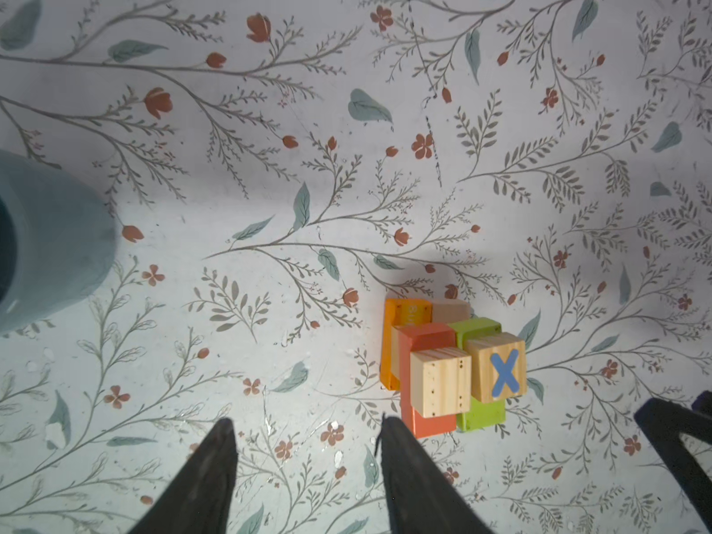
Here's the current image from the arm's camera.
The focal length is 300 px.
[request] In a sideways sweep starting at the far right edge of the camera view, does the gripper line up with the yellow wood block located at x=439, y=366 after or before its current spot?
A) after
B) before
[reply] B
[request] Would a small move of the gripper to the camera's right take it farther from the yellow wood block located at x=439, y=366?
A) no
B) yes
[reply] A
